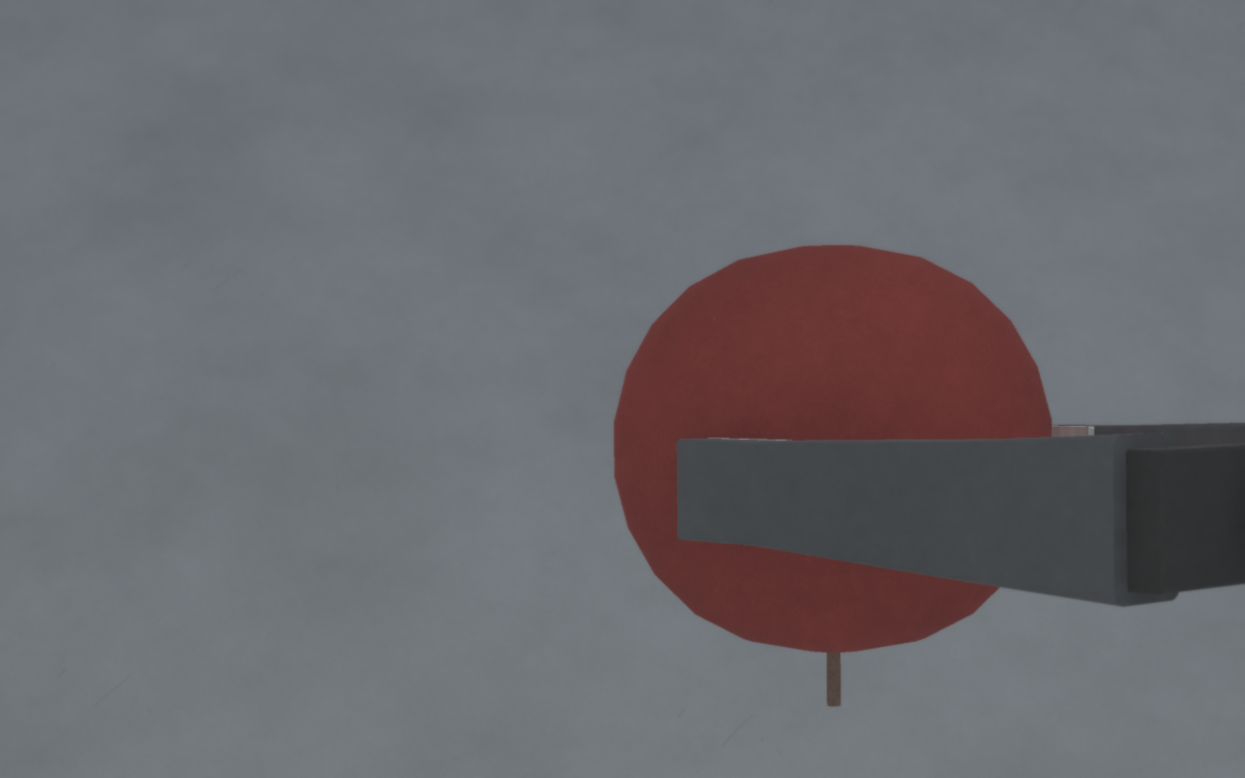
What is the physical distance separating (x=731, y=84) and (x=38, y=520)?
1.037ft

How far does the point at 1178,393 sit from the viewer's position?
82.8 cm

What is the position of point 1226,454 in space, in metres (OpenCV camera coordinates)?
(0.080, 0.009, 0.336)

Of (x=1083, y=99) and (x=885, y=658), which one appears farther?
(x=1083, y=99)

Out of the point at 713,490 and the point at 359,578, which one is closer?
the point at 713,490

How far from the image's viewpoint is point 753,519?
15.71 inches

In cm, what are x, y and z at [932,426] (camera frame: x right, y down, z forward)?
(5.1, 0.6, 41.8)

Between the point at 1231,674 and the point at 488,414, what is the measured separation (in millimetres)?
246

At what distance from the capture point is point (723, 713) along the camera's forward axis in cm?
73.0

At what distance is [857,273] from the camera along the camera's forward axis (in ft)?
1.414

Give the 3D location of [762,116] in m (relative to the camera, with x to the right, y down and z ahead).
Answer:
(0.051, -0.100, 0.932)

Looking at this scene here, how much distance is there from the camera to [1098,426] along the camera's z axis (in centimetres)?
46.2

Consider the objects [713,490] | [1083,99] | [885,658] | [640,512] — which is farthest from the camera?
[1083,99]

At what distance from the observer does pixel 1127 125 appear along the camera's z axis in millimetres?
930

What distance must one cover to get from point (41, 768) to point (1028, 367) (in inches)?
14.88

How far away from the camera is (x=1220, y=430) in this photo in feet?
1.468

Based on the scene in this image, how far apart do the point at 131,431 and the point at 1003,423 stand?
0.445 metres

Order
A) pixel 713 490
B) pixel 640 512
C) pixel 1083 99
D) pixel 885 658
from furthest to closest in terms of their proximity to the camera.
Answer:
pixel 1083 99
pixel 885 658
pixel 640 512
pixel 713 490

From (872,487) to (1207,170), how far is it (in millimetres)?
577

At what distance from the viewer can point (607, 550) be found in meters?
0.775

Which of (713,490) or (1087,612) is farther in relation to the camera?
(1087,612)

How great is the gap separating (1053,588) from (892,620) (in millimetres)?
94

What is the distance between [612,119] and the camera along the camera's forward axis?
930mm
